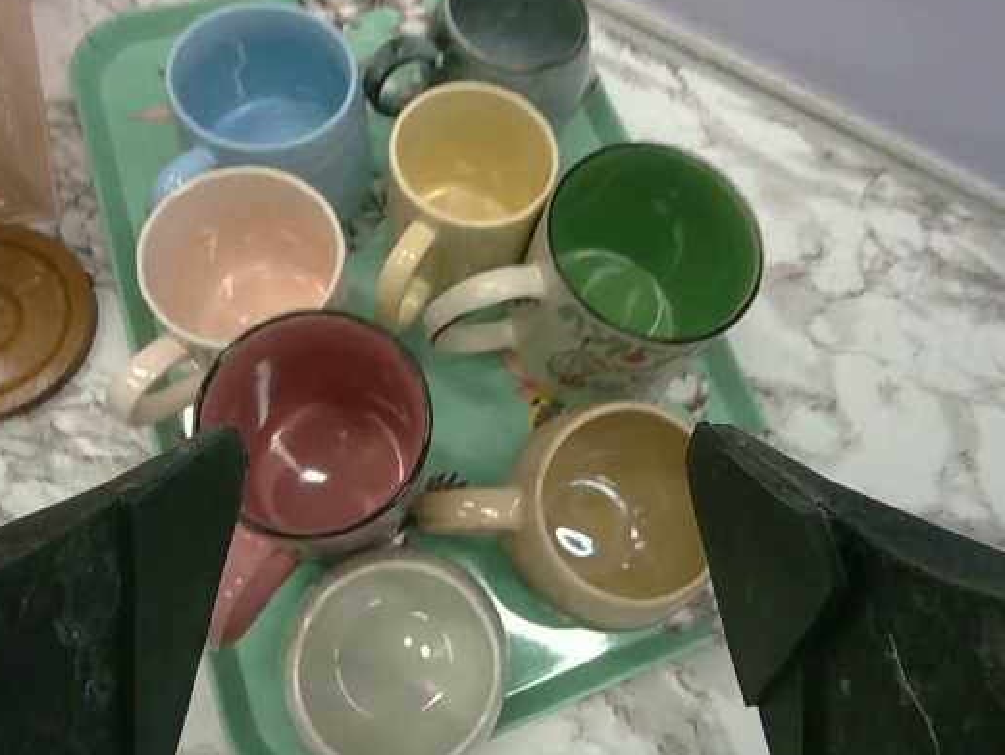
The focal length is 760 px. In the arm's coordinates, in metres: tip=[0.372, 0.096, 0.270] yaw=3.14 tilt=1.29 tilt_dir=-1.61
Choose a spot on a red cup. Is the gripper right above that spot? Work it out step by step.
Red cup: pixel (324, 393)
Spot straight below the gripper: (418, 553)
Error right in the image ≈ -0.043 m
Error up in the image ≈ 0.073 m
Image right, in the arm's axes = (cos(yaw), sin(yaw)) = (cos(3.14), sin(3.14)) = (-1.000, 0.002)
Image up, in the arm's axes = (-sin(yaw), cos(yaw)) = (-0.002, -1.000)
Move = error right · image right + error up · image up = -0.043 · (-1.000, 0.002) + 0.073 · (-0.002, -1.000) = (0.043, -0.073) m
Goal = tip + move = (0.372, 0.096) + (0.043, -0.073) = (0.415, 0.023) m
Length of the move = √(0.043² + (-0.073)²) = 0.085 m
Lined up (within 0.02 m)? 0.085 ≥ 0.02, so no
